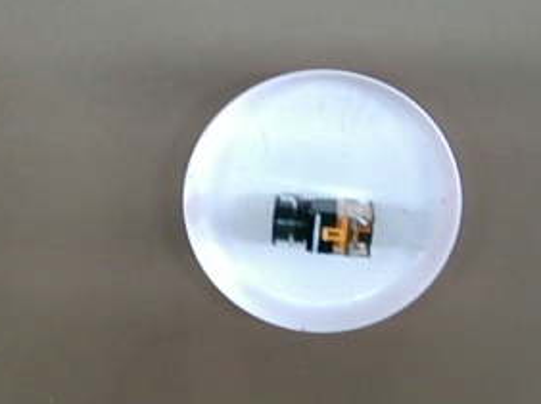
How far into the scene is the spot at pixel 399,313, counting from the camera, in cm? 54.0
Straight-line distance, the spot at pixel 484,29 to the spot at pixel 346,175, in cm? 12.9
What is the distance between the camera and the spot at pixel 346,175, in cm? 50.9
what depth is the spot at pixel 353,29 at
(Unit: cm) 48.0
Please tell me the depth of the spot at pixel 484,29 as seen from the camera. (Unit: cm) 47.6
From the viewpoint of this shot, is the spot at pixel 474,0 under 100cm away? Yes
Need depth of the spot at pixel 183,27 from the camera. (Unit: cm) 48.6
